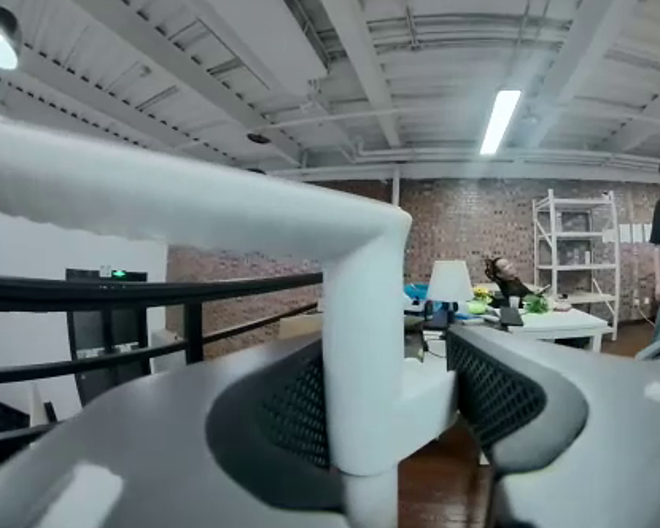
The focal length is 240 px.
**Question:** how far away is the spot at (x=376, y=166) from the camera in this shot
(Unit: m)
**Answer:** ~3.599 meters

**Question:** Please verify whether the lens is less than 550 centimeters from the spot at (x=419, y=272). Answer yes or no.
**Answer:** Yes

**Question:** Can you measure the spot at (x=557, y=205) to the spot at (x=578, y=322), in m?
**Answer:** ~2.248 meters

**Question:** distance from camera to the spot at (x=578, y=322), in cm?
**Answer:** ~94.7 centimeters

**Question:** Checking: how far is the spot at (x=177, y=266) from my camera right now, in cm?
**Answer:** ~584.2 centimeters

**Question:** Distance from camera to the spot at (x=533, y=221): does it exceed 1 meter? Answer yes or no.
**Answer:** Yes

